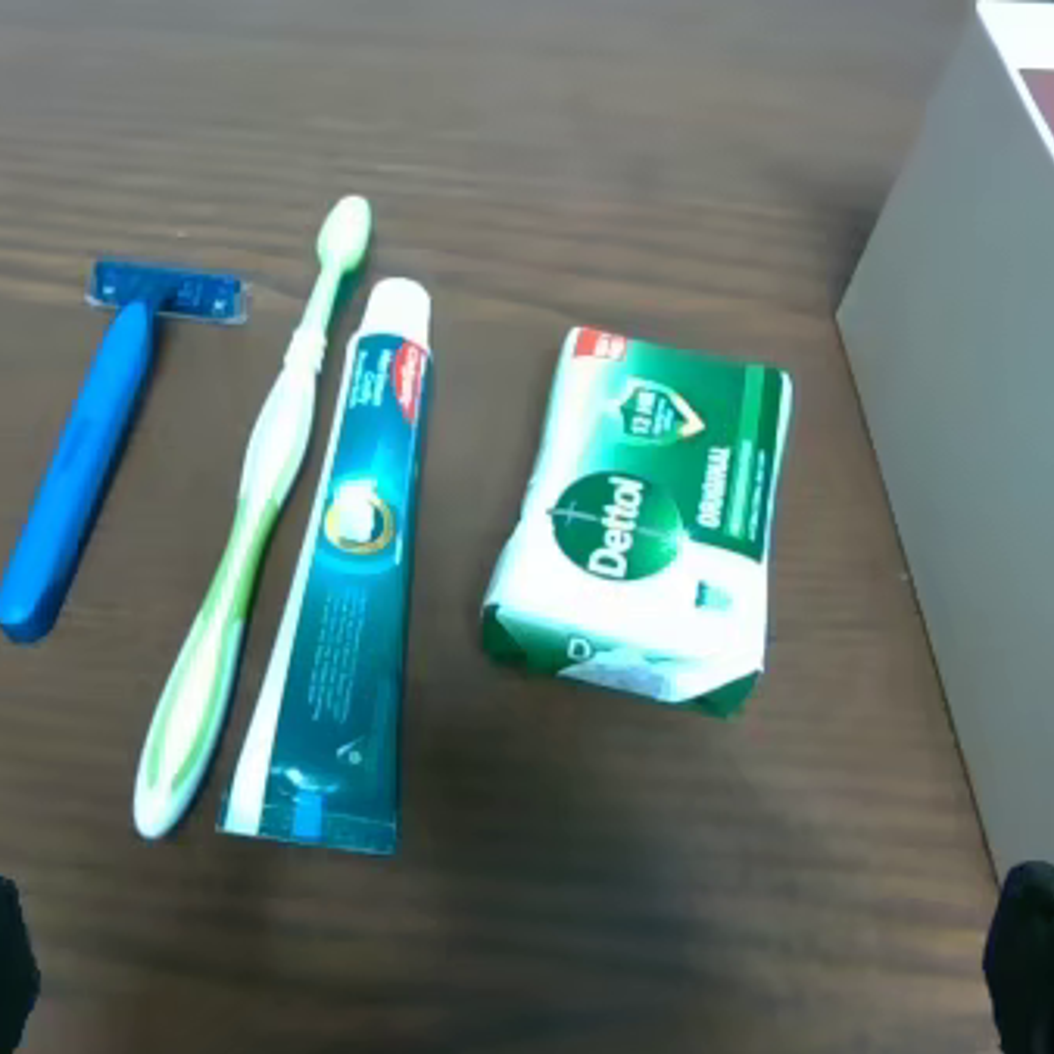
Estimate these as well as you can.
Any idea how wide the soap at (625, 597) is? No need to be exact.
0.05 m.
distance from camera to the teal toothpaste tube at (313, 793)? No need to be exact.
0.20 m.
For the log: distance between the green toothbrush at (188, 715) and the teal toothpaste tube at (313, 793)? No need to be exact.
0.03 m.
